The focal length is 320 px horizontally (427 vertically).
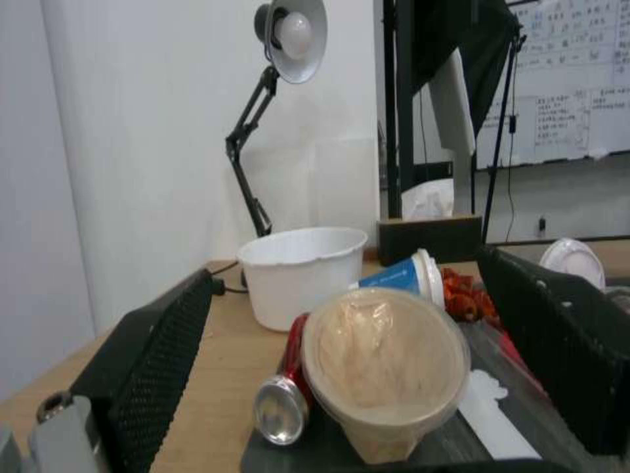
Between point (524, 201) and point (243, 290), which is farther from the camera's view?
point (524, 201)

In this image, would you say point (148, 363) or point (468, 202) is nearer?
point (148, 363)

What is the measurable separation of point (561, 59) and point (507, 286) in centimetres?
289.9

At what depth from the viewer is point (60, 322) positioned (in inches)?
34.28

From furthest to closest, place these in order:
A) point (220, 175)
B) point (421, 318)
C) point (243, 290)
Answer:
point (220, 175), point (243, 290), point (421, 318)

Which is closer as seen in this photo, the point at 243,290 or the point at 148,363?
the point at 148,363

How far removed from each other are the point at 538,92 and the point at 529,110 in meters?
0.103

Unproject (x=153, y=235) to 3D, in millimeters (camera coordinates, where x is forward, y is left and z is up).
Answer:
(937, 475, 16)

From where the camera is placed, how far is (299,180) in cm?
85.1

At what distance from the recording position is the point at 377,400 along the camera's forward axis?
0.257m

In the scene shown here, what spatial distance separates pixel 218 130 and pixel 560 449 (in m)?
0.837

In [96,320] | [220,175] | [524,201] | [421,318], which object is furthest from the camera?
[524,201]

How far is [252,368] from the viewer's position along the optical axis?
0.415m

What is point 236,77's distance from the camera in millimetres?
833

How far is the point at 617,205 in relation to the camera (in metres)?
2.587

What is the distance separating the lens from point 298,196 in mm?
858

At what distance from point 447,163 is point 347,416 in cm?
268.3

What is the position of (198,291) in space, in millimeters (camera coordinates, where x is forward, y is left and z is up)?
(103, 38, -12)

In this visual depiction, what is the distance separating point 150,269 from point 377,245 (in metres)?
0.672

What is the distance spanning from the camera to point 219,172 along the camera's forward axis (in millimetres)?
880

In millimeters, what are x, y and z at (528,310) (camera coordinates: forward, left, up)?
(90, -60, -14)

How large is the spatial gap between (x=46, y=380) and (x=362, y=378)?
433 mm

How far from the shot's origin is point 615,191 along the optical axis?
2569mm
